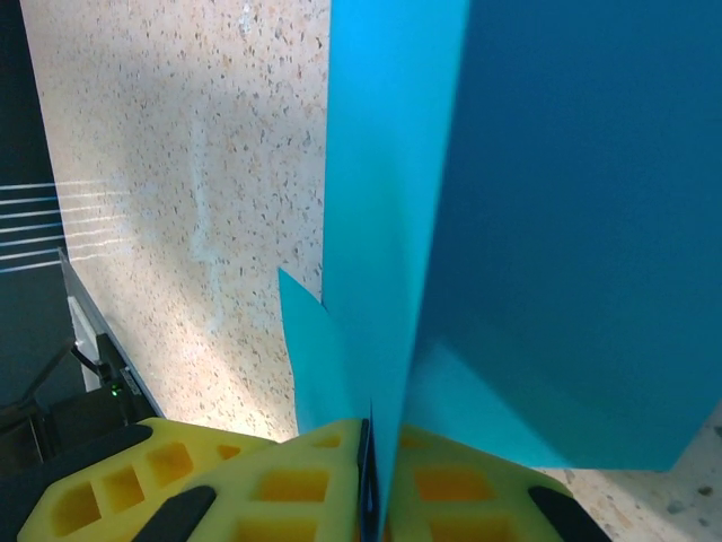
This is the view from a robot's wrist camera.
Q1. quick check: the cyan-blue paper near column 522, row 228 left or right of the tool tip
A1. right

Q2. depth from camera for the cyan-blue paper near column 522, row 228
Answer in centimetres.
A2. 9.2

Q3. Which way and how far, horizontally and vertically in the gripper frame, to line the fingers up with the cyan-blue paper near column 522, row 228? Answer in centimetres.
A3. right by 3.2, then up by 4.0

